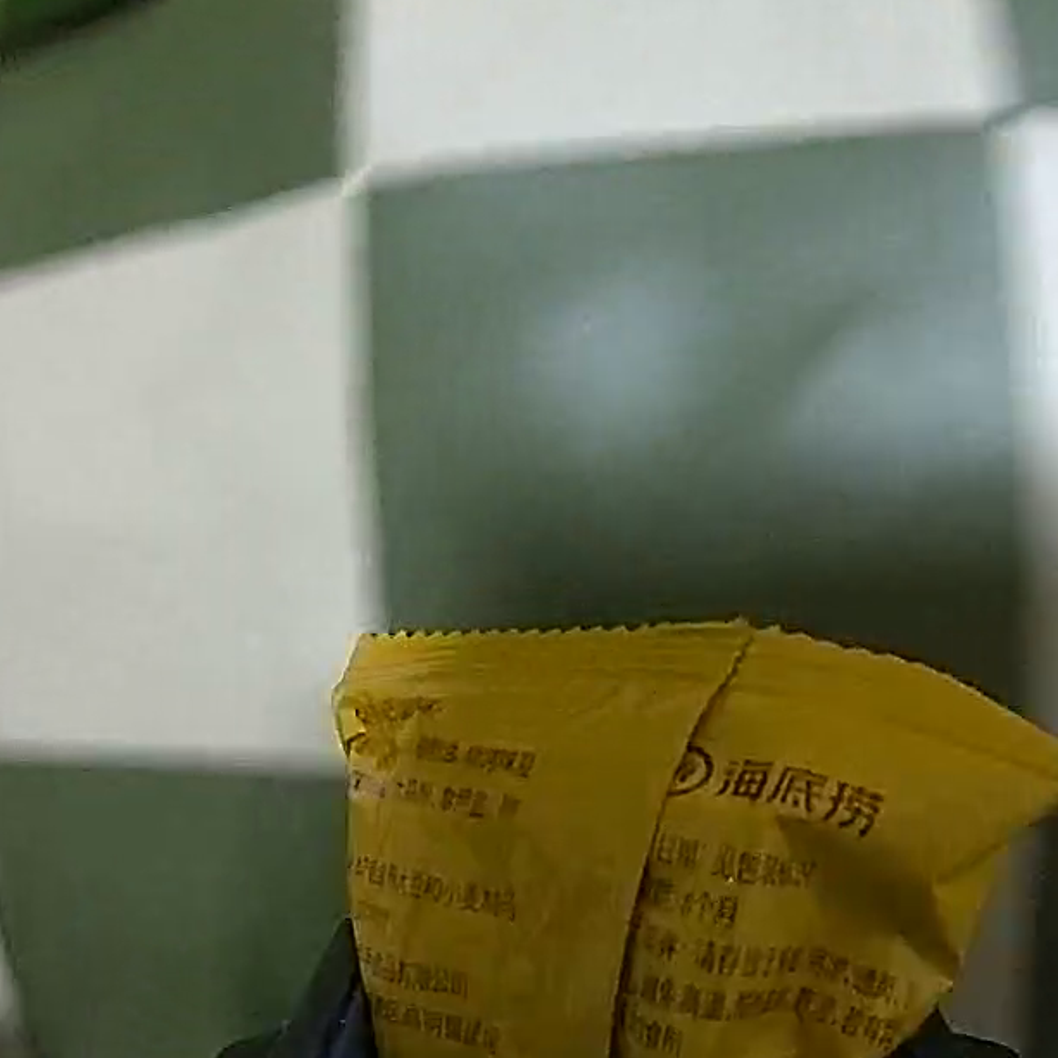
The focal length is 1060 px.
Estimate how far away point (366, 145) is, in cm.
11.7
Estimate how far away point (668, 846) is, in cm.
8.1
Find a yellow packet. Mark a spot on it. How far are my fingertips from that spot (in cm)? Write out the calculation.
Where the fingertips would meet: pixel (619, 966), depth ≈ 12.9 cm
Yellow packet: pixel (658, 970), depth ≈ 8.2 cm
Forward = object depth − fingertip depth = 8.2 − 12.9 = -4.7 cm
Right of the fingertips ≈ 0.3 cm
Down from the fingertips ≈ -1.3 cm
Straight-line distance = √(forward² + right² + down²) = √((-4.7)² + 0.3² + (-1.3)²) = 4.9 cm
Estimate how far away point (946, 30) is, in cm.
9.6
